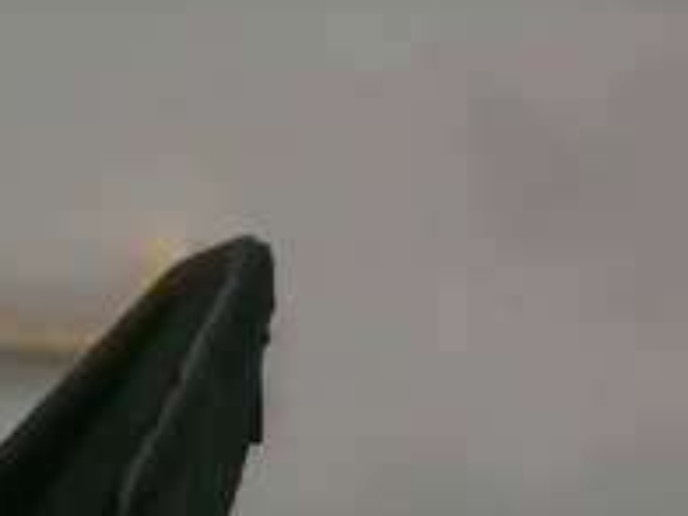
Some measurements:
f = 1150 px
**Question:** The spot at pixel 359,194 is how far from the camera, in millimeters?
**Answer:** Looks like 280 mm.

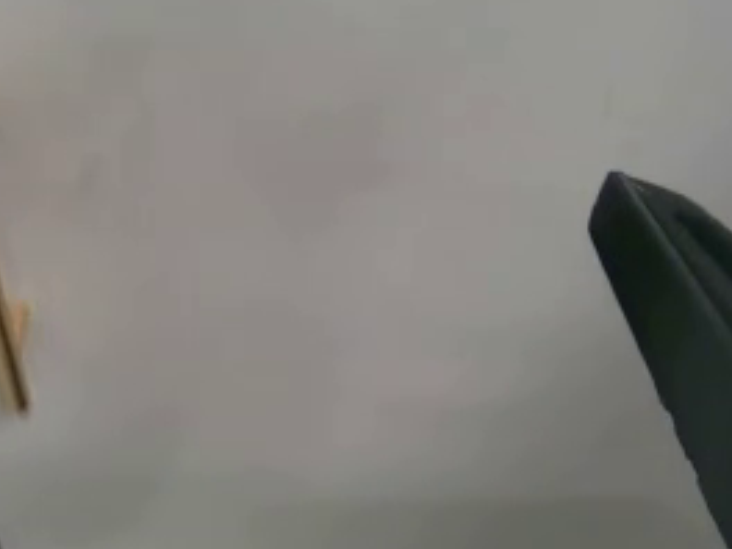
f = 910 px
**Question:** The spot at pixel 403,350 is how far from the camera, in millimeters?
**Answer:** Looks like 340 mm.

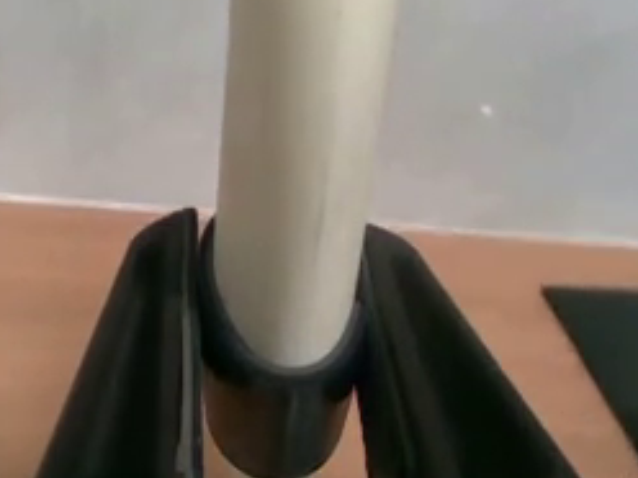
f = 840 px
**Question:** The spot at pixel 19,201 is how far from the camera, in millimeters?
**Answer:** Looks like 656 mm.

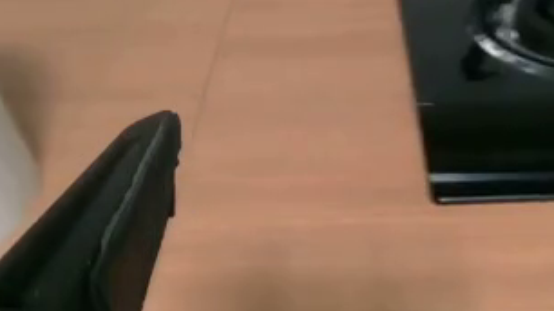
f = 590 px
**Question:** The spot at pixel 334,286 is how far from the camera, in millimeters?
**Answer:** Looks like 367 mm.

